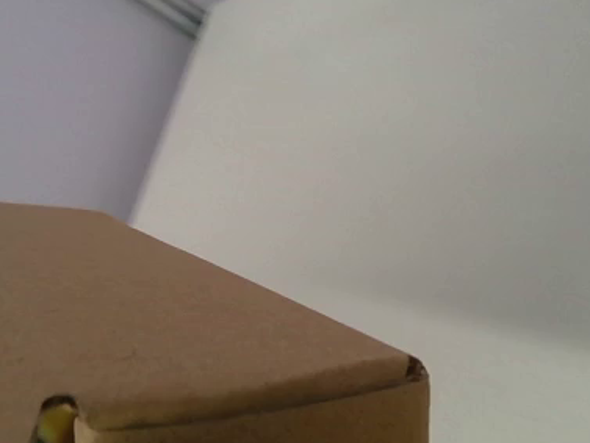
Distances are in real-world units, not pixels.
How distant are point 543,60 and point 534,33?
0.073 ft

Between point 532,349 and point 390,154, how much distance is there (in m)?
0.174

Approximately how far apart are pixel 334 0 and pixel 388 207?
0.793 ft

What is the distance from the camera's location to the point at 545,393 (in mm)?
273

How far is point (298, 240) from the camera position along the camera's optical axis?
45.8 cm

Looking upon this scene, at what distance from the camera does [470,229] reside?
0.343 metres

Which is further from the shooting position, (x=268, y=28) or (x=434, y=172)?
(x=268, y=28)

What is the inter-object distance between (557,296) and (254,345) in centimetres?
25.1

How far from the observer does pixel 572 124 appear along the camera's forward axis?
1.054ft

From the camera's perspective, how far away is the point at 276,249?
0.475 m

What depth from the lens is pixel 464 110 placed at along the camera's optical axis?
1.255 feet

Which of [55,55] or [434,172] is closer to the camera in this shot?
[434,172]

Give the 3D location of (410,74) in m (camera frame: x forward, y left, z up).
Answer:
(0.435, -0.079, 0.100)

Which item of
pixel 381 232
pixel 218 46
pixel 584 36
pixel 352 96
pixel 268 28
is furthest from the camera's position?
pixel 218 46

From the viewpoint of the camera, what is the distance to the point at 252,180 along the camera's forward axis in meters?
0.543

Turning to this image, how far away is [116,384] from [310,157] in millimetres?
433

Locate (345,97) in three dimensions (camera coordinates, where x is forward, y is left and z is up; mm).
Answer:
(483, -38, 94)

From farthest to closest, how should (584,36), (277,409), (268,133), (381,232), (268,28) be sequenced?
(268,28) → (268,133) → (381,232) → (584,36) → (277,409)

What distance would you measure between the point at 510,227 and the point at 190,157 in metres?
0.413

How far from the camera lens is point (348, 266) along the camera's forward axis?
0.406 meters

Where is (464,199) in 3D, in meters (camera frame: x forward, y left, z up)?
(0.355, -0.096, 0.012)

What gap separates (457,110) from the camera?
38.7 cm

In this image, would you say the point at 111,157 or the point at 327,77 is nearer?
the point at 327,77
